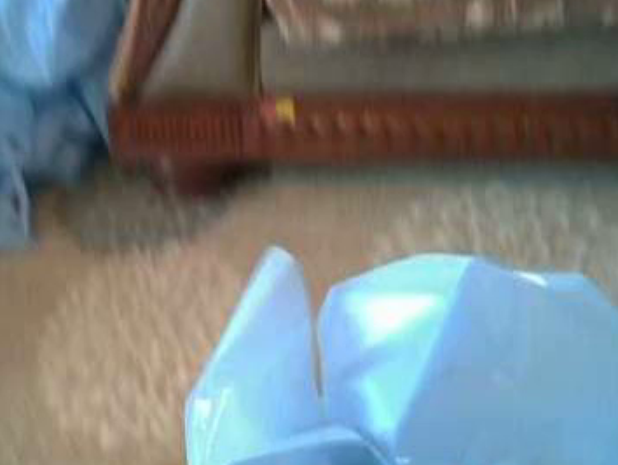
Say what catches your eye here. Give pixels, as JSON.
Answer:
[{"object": "garbage bag", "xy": [500, 402]}]

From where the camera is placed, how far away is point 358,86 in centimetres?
93.8

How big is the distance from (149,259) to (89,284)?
104 millimetres

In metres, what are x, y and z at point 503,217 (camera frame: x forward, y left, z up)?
(1.005, -0.319, 0.016)

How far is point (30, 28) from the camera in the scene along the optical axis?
94.0cm

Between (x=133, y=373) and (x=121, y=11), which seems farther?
(x=121, y=11)

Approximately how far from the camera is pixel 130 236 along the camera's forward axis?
3.241ft

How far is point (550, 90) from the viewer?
0.93 meters

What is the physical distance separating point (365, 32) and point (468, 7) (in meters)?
0.13

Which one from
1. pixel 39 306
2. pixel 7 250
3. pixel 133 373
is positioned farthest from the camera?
pixel 7 250

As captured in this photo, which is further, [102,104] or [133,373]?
[102,104]

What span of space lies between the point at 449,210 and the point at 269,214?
309 millimetres

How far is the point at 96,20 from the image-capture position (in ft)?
3.23

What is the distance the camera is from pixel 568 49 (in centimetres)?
88.4

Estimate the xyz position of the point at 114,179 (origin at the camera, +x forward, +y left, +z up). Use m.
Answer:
(1.113, 0.393, 0.081)

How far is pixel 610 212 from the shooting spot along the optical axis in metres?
1.01

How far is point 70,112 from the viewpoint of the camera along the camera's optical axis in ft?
3.46

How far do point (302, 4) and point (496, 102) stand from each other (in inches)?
12.97
